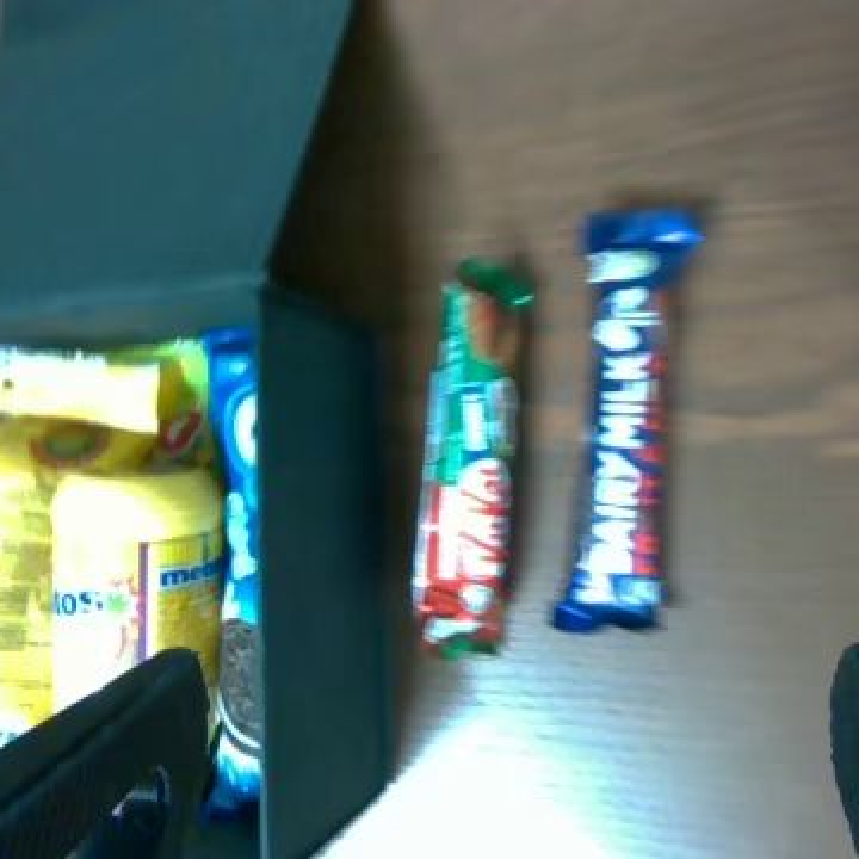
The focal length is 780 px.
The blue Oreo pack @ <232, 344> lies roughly 9.0 in from the fingertips.
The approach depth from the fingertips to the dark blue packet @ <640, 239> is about 7.6 in.
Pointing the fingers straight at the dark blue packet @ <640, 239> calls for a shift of 1.7 in to the right and 0.8 in up.
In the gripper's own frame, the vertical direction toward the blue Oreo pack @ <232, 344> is down.
